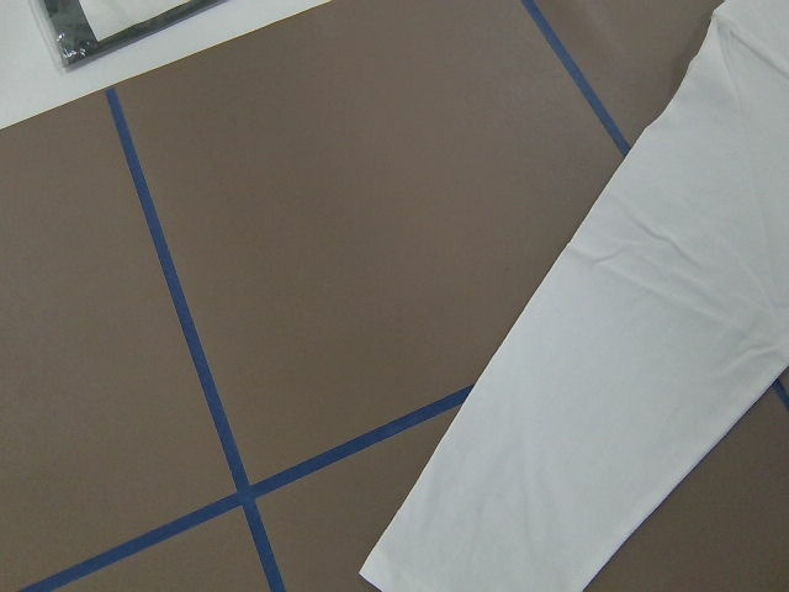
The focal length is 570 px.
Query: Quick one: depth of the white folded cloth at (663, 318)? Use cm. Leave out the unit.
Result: 45.2
